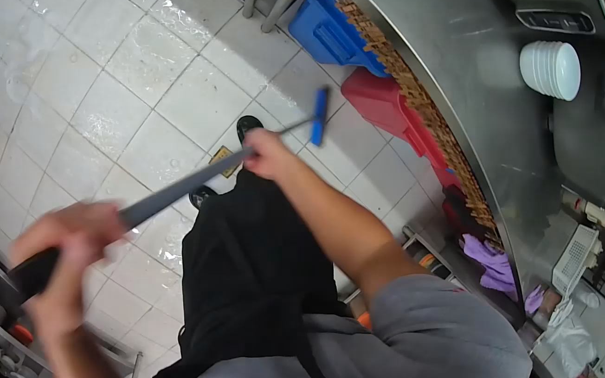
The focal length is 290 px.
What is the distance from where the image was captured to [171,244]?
125.6 centimetres

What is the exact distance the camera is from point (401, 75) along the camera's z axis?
0.492m

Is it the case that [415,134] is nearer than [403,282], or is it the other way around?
[403,282]

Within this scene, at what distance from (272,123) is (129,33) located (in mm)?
730

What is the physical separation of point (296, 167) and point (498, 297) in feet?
4.136

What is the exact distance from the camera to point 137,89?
97.6cm

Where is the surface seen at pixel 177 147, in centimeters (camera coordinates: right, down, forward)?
(-52.4, -17.5, 111.2)

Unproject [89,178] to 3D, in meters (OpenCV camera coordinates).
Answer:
(-0.964, -0.040, 1.039)

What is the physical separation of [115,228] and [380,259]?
0.304m

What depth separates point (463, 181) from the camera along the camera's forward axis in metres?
0.664

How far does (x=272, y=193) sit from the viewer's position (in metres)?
0.652

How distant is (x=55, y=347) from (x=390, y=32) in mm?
556

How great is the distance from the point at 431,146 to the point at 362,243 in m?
0.527

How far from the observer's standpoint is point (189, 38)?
38.01 inches

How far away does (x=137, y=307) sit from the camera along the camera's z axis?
134.0cm

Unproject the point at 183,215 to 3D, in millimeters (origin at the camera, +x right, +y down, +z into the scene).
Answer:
(-537, 124, 1219)

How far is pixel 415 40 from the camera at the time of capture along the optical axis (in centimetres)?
34.9

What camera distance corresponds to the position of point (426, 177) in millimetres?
1455

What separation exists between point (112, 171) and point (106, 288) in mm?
705
